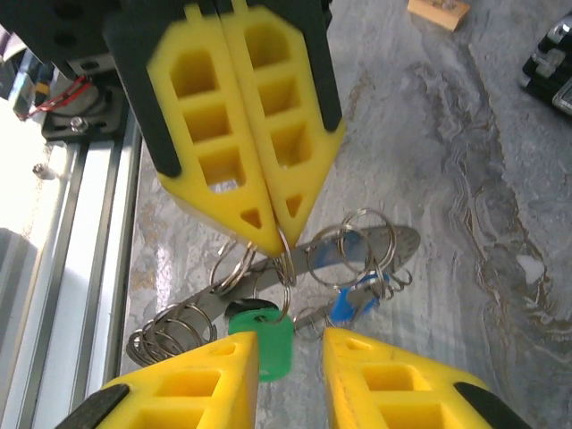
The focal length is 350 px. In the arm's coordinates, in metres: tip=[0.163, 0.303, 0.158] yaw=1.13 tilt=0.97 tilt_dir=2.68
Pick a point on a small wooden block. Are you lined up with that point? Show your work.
Small wooden block: pixel (435, 15)
Spot straight below the gripper: (285, 386)
Error right in the picture ≈ 0.169 m
Error up in the picture ≈ 0.362 m
Picture right, in the arm's axes = (cos(yaw), sin(yaw)) = (cos(1.13), sin(1.13)) = (0.427, 0.904)
Picture up, in the arm's axes = (-sin(yaw), cos(yaw)) = (-0.904, 0.427)
Move = error right · picture right + error up · picture up = 0.169 · (0.427, 0.904) + 0.362 · (-0.904, 0.427) = (-0.255, 0.307) m
Target = tip + move = (0.163, 0.303) + (-0.255, 0.307) = (-0.092, 0.610) m
Distance to move = √((-0.255)² + 0.307²) = 0.399 m
Lined up (within 0.02 m)? 0.399 ≥ 0.02, so no
